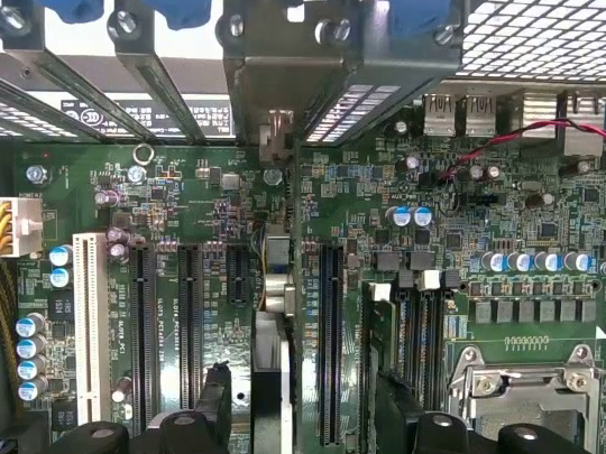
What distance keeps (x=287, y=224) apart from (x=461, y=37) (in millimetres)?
118

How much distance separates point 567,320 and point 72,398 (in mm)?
226

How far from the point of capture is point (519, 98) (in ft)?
0.59

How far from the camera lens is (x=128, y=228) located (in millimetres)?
187

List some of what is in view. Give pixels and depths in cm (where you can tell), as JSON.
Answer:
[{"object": "CPU socket", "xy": [521, 383], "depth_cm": 20.8}, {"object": "gpu", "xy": [274, 305]}, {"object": "green motherboard", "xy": [486, 216], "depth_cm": 20.6}]

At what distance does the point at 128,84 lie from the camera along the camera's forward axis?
108 mm

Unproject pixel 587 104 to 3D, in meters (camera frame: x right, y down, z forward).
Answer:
(0.112, -0.048, 0.179)

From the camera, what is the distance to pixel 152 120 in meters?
0.15

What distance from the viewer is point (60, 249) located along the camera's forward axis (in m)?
0.18

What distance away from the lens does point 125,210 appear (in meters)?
0.19

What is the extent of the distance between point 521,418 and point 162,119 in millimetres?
206

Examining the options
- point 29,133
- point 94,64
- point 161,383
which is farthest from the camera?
point 161,383

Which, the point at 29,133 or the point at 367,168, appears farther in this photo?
the point at 367,168

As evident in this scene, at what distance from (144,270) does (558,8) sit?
16.6 cm

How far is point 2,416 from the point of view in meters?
0.18

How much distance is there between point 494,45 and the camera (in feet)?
0.45

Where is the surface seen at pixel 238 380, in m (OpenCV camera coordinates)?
(-0.029, 0.069, 0.195)

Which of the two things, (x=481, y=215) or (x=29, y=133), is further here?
(x=481, y=215)
